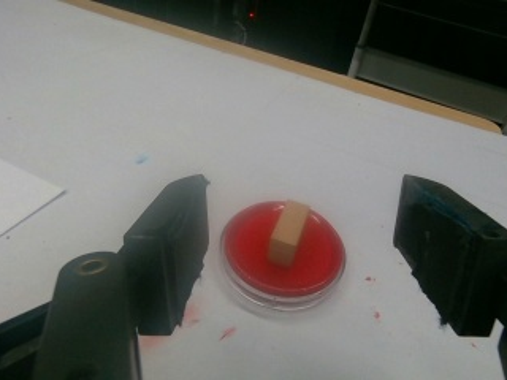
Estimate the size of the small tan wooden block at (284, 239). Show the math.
Physical size ≈ 3.9 cm
Endpoints: (277, 263), (297, 203)
Size in the image = √((297 - 277)² + (263 - 203)²) = 63 px
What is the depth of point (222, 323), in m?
0.189
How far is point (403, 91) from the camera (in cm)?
169.2
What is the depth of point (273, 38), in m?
1.846
